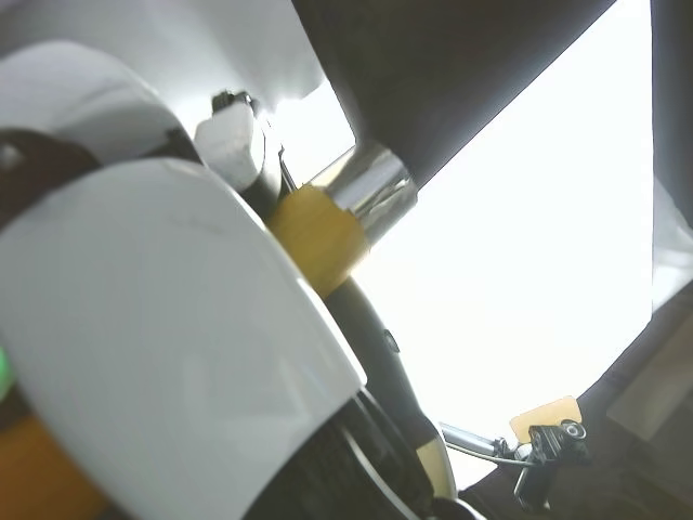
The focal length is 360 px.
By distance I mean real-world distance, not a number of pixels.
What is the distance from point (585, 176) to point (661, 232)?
0.827 ft

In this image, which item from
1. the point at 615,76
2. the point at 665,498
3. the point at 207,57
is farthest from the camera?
the point at 665,498

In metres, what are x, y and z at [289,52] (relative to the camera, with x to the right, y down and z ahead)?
(-0.052, -0.173, 0.254)

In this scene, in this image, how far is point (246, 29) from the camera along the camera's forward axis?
237mm

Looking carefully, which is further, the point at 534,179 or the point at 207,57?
the point at 534,179

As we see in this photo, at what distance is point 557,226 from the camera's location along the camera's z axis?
0.46 meters

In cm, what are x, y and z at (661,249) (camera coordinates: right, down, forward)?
(51.1, -7.2, 59.1)

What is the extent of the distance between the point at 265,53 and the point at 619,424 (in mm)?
2374

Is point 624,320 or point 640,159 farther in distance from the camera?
point 624,320

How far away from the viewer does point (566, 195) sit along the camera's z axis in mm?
447

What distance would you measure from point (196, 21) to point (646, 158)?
0.57 meters

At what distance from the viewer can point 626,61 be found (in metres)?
0.40

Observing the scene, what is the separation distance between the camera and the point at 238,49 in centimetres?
24.0

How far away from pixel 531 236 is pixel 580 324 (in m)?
0.23

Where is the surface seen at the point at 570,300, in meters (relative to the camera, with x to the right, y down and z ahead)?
(0.317, 0.013, 0.535)

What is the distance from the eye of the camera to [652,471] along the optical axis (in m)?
1.89

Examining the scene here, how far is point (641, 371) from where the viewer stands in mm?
1935

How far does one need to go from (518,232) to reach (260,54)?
33.2 cm

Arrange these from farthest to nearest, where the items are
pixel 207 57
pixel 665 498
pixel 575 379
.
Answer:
pixel 665 498, pixel 575 379, pixel 207 57

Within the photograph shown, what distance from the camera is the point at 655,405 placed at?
6.031 ft

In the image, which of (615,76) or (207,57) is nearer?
(207,57)

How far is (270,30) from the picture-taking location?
244mm

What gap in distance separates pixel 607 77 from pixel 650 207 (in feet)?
0.79
